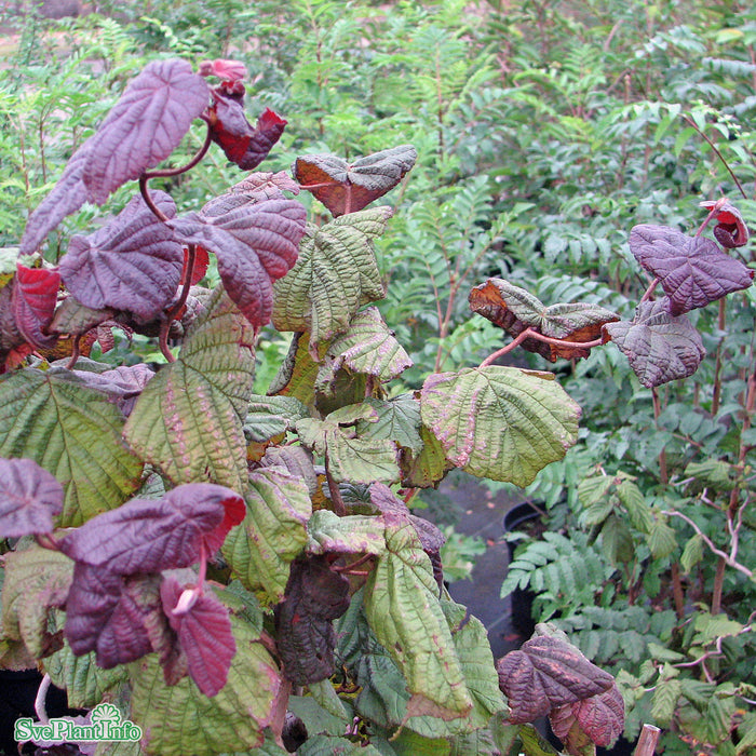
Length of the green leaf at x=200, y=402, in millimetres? 101 millimetres
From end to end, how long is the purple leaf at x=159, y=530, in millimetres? 86 millimetres
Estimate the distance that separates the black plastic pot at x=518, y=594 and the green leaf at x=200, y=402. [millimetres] 978 millimetres
